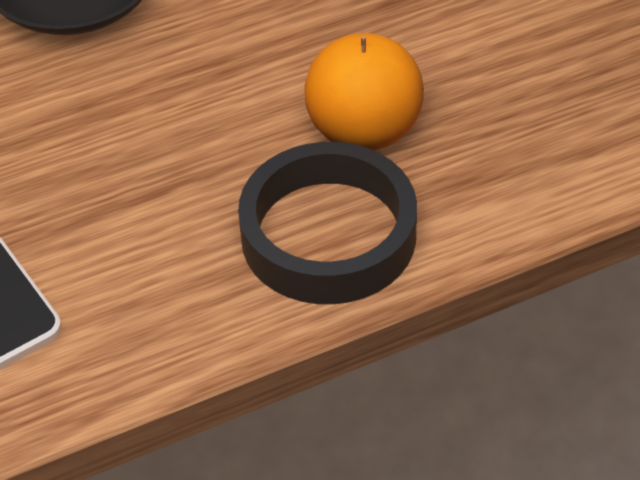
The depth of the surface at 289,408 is 72.0 inches.
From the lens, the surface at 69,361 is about 30.3 inches away.
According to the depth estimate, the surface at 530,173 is 33.3 inches from the camera.
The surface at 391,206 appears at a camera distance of 32.5 inches.
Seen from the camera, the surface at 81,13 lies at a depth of 36.9 inches.
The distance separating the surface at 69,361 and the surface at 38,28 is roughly 9.1 inches.
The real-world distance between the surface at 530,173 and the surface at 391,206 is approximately 3.3 inches.
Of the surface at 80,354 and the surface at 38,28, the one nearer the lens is the surface at 80,354.
